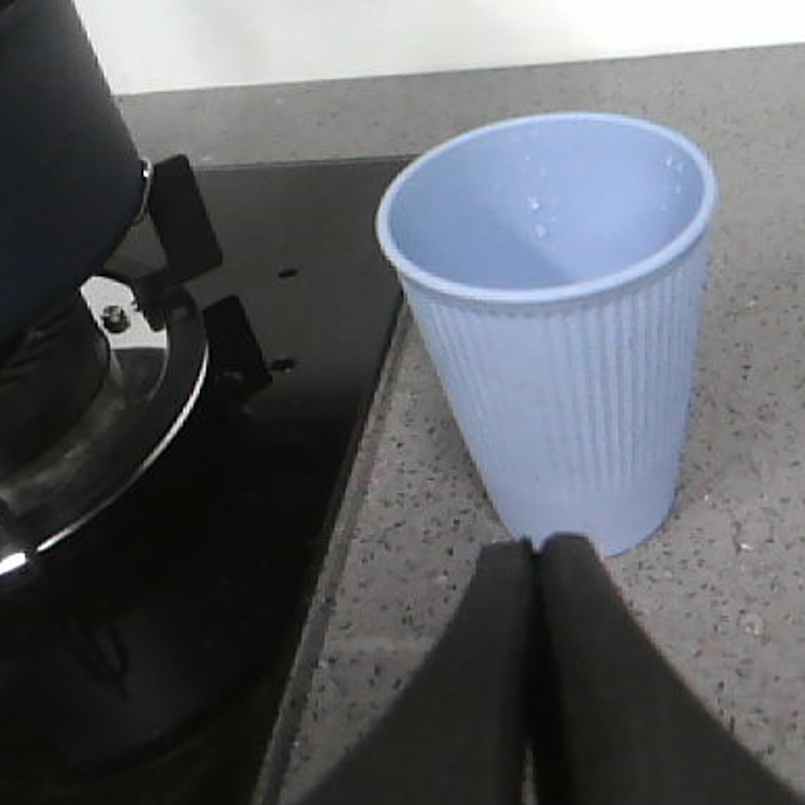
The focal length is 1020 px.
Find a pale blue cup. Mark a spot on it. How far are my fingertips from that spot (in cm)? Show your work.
Where the fingertips would meet: pixel (552, 614), depth ≈ 11.7 cm
Pale blue cup: pixel (541, 236), depth ≈ 29.6 cm
Forward = object depth − fingertip depth = 29.6 − 11.7 = 17.9 cm
Right of the fingertips ≈ -0.2 cm
Down from the fingertips ≈ -6.2 cm
Distance = √(forward² + right² + down²) = √(17.9² + (-0.2)² + (-6.2)²) = 18.9 cm
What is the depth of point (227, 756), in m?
0.254
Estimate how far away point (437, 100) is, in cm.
53.1
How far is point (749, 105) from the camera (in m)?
0.491
